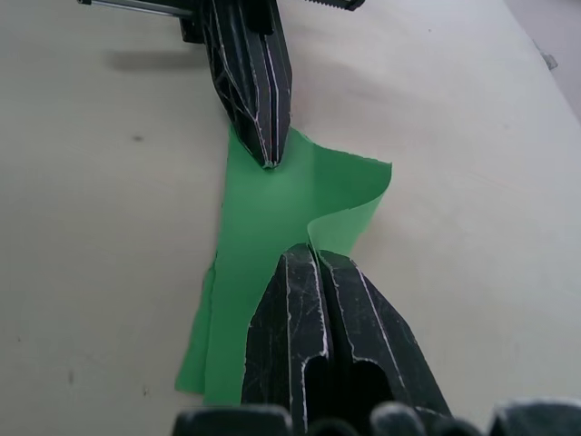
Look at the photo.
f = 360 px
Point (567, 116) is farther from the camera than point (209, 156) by 0.129 meters.
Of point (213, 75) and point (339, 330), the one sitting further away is point (213, 75).
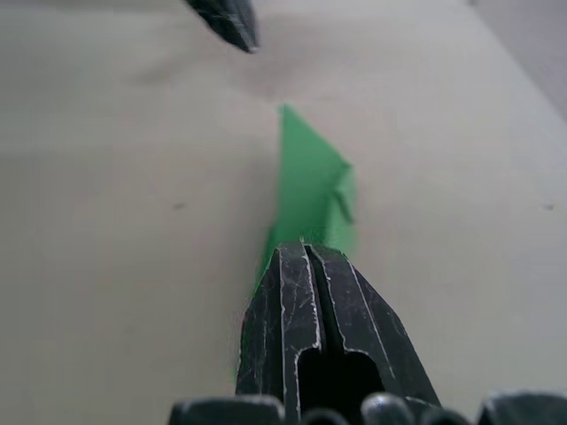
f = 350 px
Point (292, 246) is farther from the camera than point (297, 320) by 0.020 meters.
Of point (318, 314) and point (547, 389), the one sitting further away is point (547, 389).
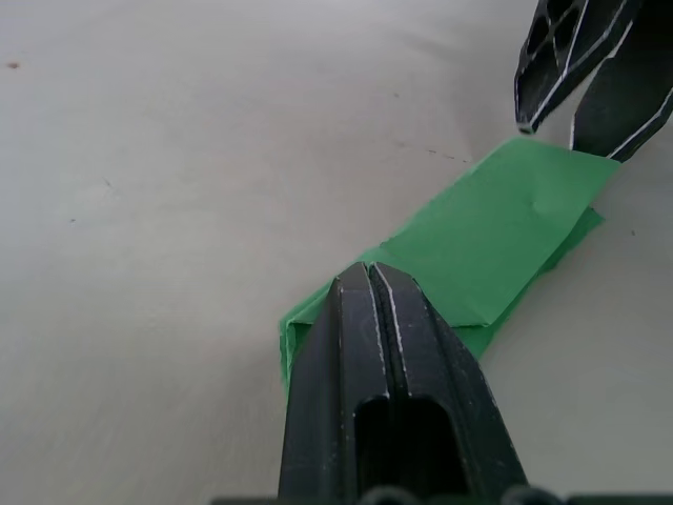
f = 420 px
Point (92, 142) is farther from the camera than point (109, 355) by 0.044 meters.
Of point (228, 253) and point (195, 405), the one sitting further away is point (228, 253).
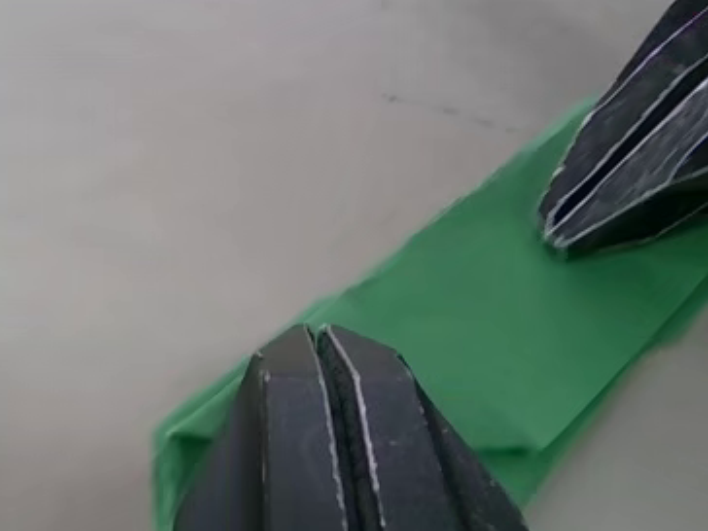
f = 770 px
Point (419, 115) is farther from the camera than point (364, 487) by 0.087 meters.
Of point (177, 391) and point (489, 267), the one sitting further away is point (489, 267).
